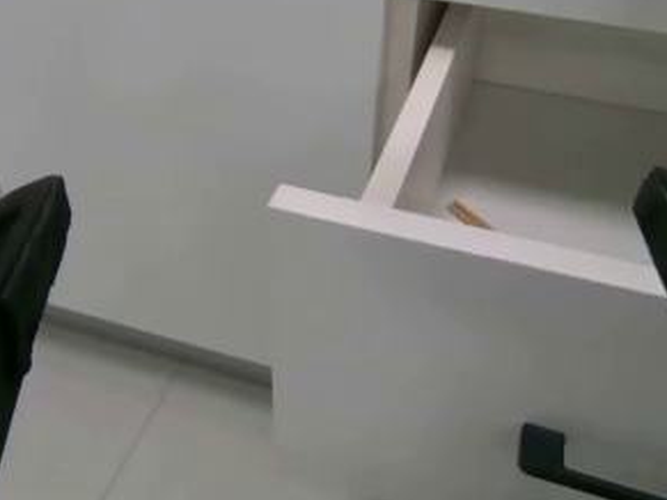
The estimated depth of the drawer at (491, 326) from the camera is 0.337 m.
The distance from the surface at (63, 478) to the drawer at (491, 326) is 0.605 m.
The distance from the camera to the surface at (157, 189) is 0.661 m.
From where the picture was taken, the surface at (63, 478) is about 0.782 m away.
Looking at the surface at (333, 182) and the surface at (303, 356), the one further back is the surface at (333, 182).
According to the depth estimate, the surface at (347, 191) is 0.603 m from the camera.
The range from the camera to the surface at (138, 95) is 0.603 m.
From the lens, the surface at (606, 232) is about 0.587 m away.
